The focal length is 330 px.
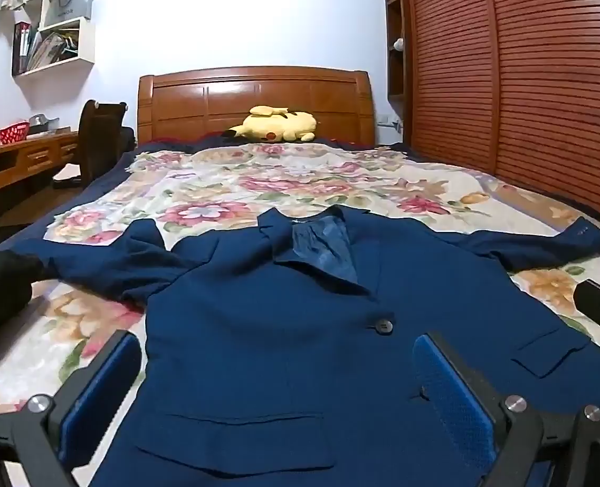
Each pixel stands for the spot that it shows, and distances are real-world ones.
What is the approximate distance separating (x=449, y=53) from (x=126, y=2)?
6.334 ft

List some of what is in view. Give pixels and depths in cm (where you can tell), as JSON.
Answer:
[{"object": "yellow plush toy", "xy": [279, 124], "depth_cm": 163.5}, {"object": "headboard", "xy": [255, 100], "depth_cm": 176.9}, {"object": "floral bedspread", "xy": [260, 184]}, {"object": "navy suit jacket", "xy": [282, 338], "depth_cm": 28.7}]

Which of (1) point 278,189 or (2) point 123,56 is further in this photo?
(2) point 123,56

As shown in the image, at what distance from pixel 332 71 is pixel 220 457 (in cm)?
209.1

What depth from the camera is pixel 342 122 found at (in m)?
1.895

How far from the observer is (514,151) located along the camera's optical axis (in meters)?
0.958

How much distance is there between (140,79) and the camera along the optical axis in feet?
5.336

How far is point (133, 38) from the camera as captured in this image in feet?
5.040

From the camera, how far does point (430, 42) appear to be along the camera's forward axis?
53.03 inches

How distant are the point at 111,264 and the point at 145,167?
1.103 meters

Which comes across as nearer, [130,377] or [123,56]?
[130,377]

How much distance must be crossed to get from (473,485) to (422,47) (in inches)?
72.44

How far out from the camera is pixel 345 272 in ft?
1.426

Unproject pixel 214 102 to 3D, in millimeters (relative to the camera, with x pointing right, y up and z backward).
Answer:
(-492, 829, -1728)

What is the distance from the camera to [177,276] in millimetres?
356

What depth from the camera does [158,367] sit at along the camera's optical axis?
0.248 metres

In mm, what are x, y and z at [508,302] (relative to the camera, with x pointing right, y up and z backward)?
(257, -73, -334)

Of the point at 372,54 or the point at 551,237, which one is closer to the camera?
the point at 551,237
